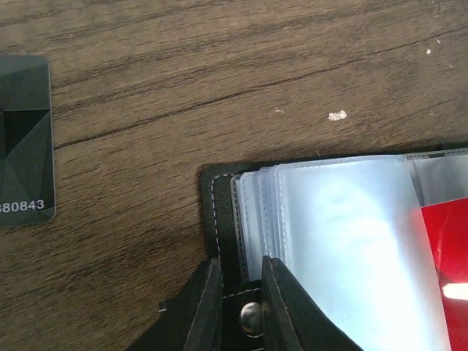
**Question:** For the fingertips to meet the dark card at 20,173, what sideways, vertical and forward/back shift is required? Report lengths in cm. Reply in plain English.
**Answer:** 6.8 centimeters left, 3.1 centimeters up and 1.1 centimeters forward to reach the dark card at 20,173.

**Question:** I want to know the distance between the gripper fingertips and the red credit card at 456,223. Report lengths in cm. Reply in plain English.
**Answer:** 7.7 centimeters in a straight line.

